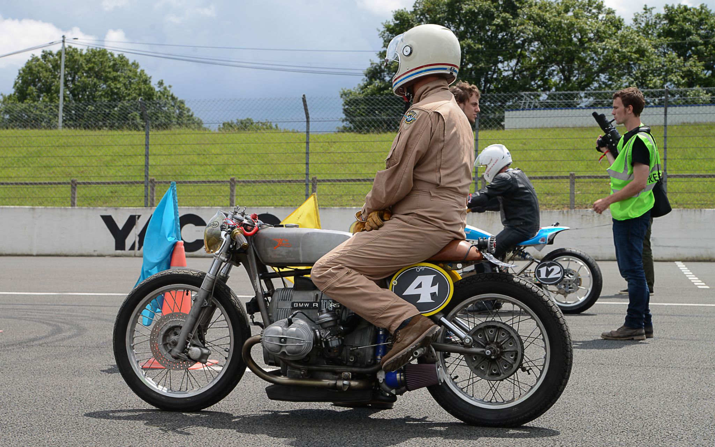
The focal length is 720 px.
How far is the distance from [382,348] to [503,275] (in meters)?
0.74

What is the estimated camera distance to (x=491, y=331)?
12.4 ft

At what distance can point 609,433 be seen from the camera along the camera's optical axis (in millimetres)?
3646

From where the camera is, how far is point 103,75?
76.1 m

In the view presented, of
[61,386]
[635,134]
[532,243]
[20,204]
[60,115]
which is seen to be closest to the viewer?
[61,386]

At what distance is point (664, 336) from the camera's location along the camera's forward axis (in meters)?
6.31

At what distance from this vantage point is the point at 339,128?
14805 mm

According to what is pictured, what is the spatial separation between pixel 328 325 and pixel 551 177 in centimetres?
1175

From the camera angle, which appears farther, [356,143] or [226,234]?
[356,143]

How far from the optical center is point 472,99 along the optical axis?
7.60 m

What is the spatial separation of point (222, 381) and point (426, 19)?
55792mm

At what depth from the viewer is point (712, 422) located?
3.82 meters

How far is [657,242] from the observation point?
1288 centimetres

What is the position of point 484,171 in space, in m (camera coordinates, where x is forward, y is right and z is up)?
(7.48, 1.33, 0.54)

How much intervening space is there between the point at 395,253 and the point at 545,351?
0.92 metres

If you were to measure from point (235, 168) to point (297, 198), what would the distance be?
460 centimetres

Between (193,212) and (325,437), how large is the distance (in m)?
11.0

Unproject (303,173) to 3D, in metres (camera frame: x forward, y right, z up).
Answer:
(15.31, -1.16, 1.06)

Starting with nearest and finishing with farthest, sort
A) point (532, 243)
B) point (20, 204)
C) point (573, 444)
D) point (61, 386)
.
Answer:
point (573, 444), point (61, 386), point (532, 243), point (20, 204)

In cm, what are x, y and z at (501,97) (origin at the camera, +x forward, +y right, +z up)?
(1427, 286, 250)

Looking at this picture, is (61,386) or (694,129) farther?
(694,129)

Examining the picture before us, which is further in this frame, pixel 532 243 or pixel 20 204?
pixel 20 204

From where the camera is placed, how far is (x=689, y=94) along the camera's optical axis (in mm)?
13781
